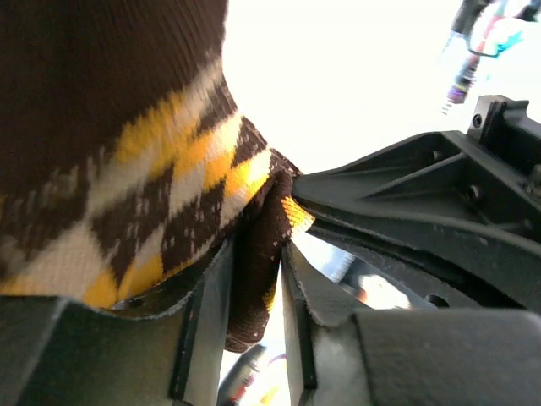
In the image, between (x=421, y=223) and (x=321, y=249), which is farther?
(x=321, y=249)

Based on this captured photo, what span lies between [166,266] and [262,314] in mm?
47

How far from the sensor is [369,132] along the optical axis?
27.5 cm

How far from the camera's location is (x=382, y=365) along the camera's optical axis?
1.40 inches

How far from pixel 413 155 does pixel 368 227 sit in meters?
0.048

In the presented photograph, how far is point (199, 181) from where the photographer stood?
11.6cm

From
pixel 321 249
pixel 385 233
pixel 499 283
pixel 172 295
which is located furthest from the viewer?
pixel 321 249

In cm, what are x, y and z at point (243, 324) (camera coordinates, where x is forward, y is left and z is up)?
(13.9, 1.1, -5.0)

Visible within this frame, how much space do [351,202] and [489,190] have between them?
0.051 metres

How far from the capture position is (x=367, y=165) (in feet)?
0.510

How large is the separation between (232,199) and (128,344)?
0.287 feet

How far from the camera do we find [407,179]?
0.137 m

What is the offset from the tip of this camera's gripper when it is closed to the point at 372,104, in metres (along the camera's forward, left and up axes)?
(0.089, -0.080, 0.090)

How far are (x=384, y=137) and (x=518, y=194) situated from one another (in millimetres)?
235

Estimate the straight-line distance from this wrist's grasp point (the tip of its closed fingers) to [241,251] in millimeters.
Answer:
10

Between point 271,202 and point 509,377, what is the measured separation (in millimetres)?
116

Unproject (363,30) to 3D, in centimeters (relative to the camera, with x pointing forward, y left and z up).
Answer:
(16.8, -4.8, 9.0)

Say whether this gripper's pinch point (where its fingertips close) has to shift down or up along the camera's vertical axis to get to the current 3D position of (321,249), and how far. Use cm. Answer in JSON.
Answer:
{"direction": "down", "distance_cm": 3.3}

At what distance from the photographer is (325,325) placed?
0.053 m

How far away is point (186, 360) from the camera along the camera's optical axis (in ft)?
0.260

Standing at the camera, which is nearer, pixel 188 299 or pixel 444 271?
pixel 188 299

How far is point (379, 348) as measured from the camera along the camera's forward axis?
1.43 inches

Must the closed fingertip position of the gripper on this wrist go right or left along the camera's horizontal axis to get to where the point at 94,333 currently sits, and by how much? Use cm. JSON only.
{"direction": "left", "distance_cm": 1.7}

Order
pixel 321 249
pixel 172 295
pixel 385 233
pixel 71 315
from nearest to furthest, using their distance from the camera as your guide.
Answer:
pixel 71 315, pixel 172 295, pixel 385 233, pixel 321 249

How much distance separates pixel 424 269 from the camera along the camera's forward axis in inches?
4.98

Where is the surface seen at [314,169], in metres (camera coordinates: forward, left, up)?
(0.213, -0.029, 0.023)

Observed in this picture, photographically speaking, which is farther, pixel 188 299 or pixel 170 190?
pixel 170 190
